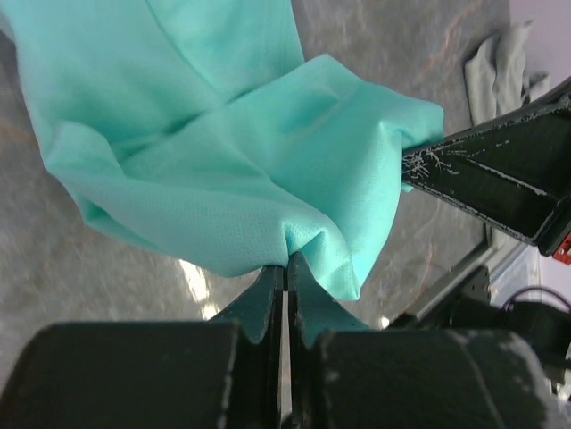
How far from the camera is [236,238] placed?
131mm

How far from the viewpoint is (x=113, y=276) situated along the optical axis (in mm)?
238

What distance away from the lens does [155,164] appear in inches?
8.65

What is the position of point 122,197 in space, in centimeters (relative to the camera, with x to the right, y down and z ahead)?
(-7.9, -0.9, 16.4)

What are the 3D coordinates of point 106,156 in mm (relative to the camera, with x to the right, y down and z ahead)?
(-106, -34, 200)

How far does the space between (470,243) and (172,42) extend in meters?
0.480

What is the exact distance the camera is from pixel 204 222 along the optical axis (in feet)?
0.450

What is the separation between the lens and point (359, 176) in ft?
0.584

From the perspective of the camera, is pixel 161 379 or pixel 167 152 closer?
pixel 161 379

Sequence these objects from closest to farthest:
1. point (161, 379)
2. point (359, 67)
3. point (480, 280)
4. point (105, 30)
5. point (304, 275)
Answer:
point (161, 379), point (304, 275), point (105, 30), point (359, 67), point (480, 280)

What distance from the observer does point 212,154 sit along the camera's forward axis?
0.773 feet

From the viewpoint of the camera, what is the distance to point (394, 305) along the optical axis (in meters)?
0.428

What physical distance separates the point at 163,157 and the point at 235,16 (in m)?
0.125

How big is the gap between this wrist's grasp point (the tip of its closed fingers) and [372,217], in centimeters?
5.3

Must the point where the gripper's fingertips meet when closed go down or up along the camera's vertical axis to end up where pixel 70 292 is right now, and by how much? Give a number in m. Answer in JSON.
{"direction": "down", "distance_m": 0.031}

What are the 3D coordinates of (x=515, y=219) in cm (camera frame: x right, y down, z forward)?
(11.2, 0.2, 17.2)

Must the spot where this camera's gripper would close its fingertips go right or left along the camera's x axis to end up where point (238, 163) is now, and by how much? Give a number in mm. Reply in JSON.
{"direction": "left", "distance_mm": 33}

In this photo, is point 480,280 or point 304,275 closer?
point 304,275

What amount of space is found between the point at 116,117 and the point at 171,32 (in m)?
0.071

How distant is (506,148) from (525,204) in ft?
0.094

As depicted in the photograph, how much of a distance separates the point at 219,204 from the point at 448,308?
453 mm

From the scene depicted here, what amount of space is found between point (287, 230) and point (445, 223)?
0.402m

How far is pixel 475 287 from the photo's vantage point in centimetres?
53.0

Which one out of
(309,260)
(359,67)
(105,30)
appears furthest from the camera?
(359,67)

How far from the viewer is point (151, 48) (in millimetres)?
225

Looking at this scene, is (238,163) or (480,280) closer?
(238,163)

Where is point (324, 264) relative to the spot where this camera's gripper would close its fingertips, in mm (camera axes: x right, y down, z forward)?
(16, 2, 4)
